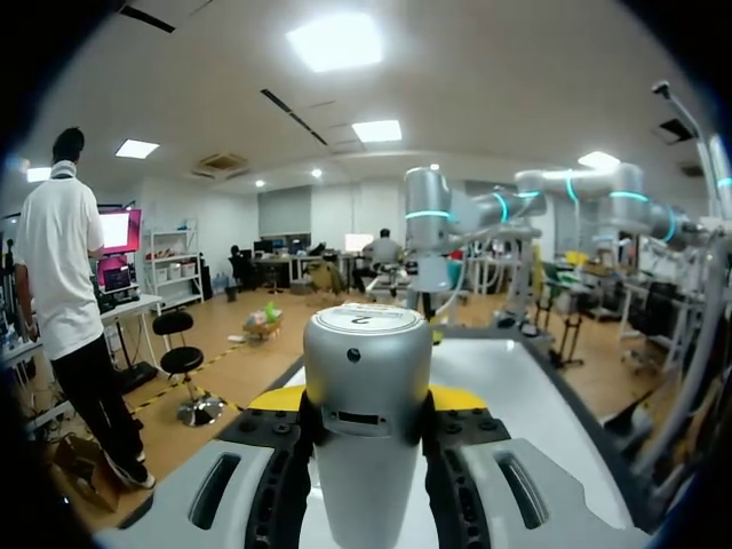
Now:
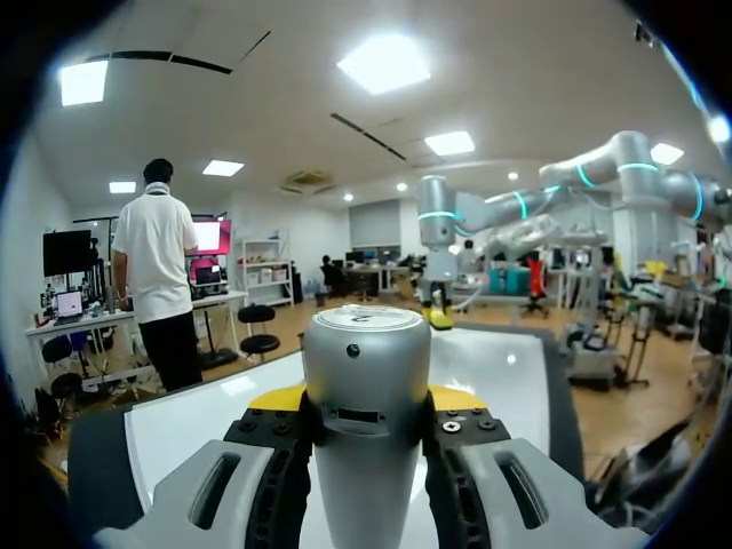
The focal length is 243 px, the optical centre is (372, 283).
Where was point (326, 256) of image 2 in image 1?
[235, 247]
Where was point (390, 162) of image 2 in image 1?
[310, 147]
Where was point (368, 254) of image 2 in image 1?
[277, 243]
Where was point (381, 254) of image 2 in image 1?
[290, 243]
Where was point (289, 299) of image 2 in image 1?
[199, 295]
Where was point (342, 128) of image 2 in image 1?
[269, 107]
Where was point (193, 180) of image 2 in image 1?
[105, 162]
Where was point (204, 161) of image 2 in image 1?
[119, 140]
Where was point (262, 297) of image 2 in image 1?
[172, 296]
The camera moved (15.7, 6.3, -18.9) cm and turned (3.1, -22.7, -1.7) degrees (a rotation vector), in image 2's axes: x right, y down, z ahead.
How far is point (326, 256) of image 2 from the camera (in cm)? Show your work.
In image 1: (235, 247)
Lens distortion: too large to triangulate
Estimated depth: about 594.4 cm
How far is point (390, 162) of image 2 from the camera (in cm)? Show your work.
In image 1: (310, 147)
Lens distortion: too large to triangulate
Estimated depth: about 373.0 cm
